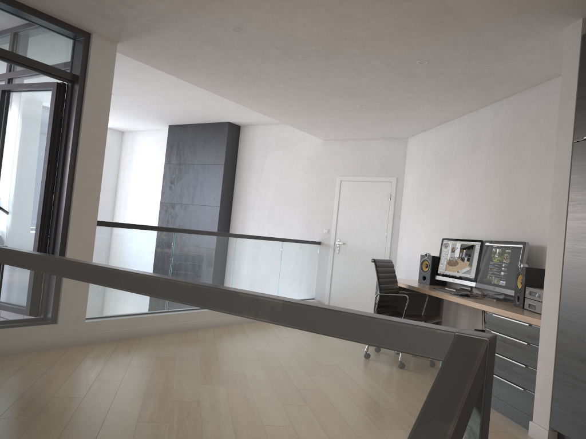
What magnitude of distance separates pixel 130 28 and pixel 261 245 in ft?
10.8

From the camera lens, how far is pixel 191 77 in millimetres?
5363

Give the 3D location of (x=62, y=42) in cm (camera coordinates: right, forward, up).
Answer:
(-195, 430, 150)

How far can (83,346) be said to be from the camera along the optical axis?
4.47ft

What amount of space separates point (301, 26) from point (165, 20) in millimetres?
1076

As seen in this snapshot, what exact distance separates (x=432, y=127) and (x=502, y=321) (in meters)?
3.38

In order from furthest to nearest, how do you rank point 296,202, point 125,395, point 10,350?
point 296,202, point 10,350, point 125,395

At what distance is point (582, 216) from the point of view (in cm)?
306

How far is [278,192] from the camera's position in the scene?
844cm

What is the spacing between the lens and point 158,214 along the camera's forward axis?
32.8 feet

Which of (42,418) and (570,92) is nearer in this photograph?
(42,418)

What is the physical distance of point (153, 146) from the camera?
33.6ft

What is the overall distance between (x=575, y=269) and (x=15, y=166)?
4501mm

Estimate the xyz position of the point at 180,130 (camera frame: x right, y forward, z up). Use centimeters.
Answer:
(-208, 940, 166)

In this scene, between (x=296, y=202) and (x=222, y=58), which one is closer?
(x=222, y=58)

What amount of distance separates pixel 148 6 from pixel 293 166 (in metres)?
4.78

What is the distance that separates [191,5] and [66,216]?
2037 mm

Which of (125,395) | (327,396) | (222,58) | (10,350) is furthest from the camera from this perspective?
(222,58)

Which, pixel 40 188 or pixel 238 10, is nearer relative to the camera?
pixel 238 10

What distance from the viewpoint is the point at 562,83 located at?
11.0 ft

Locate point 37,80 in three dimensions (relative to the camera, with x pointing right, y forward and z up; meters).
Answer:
(-2.47, 4.90, 1.34)

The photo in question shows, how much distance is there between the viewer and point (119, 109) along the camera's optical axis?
8655mm

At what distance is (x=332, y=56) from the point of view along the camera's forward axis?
4351 millimetres
